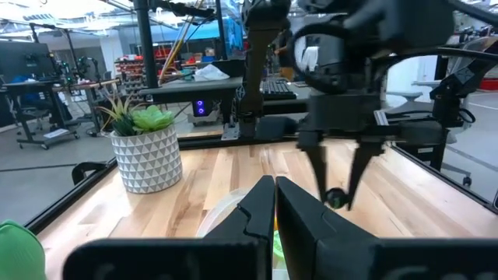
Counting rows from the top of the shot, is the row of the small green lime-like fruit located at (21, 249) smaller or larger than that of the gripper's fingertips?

larger

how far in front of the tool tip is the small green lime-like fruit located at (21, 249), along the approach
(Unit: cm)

approx. 14.3 centimeters

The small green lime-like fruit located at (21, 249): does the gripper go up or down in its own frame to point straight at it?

down

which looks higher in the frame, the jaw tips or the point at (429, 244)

the jaw tips

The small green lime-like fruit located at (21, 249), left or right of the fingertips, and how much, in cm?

left by 29.0 centimeters

